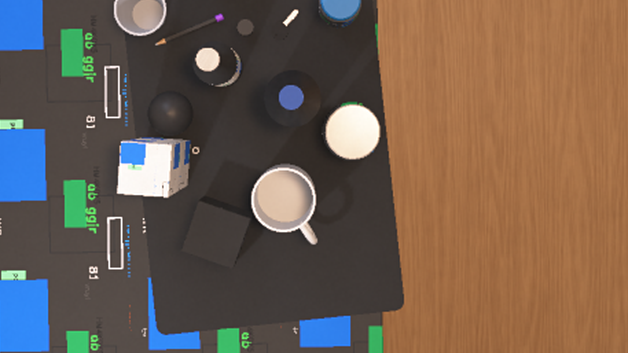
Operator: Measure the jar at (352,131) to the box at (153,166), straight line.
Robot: 0.29m.
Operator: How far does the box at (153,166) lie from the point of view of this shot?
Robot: 1.31m.
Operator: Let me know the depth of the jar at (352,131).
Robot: 1.42m.
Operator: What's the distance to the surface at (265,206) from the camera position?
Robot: 1.52m.
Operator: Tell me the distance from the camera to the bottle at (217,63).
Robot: 1.28m.
